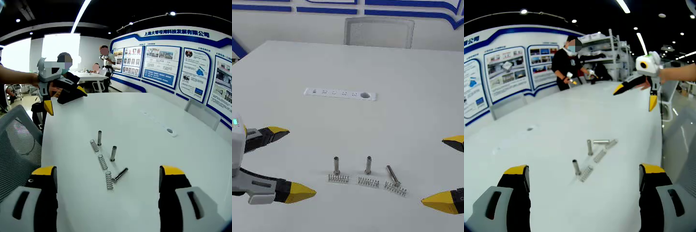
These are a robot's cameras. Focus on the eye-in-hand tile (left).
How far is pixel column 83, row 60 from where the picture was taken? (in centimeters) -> Around 388.0 centimeters.
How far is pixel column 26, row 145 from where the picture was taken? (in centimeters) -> Around 23.8 centimeters.
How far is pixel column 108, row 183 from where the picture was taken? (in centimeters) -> Around 22.2 centimeters.
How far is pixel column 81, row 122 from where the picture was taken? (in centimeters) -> Around 46.0 centimeters.
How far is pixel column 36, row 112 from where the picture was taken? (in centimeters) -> Around 85.3 centimeters.
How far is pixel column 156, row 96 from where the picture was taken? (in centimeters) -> Around 118.6 centimeters.
